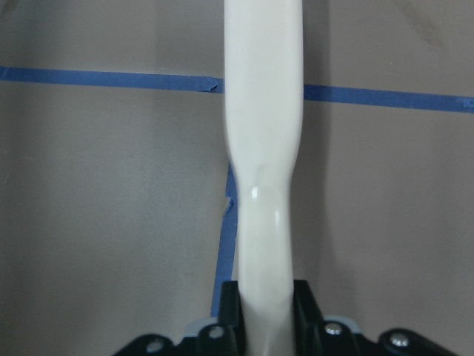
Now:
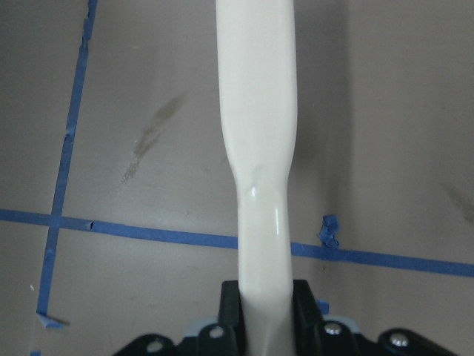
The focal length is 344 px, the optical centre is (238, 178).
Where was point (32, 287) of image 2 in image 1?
out of view
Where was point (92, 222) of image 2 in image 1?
out of view
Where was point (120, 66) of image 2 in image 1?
out of view
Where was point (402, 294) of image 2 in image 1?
[341, 138]
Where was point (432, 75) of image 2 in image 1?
out of view
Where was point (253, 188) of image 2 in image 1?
moved
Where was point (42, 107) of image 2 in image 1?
out of view
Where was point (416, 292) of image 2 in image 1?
[359, 136]
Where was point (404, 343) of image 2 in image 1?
on the gripper
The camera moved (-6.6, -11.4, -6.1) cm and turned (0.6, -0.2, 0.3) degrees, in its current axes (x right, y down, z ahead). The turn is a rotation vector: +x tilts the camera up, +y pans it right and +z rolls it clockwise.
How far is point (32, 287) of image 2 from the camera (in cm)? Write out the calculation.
Match in image 1: out of view, so can't triangulate
Depth ≈ 30.7 cm
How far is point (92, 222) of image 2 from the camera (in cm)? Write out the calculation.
Match in image 1: out of view, so can't triangulate
Depth ≈ 30.7 cm
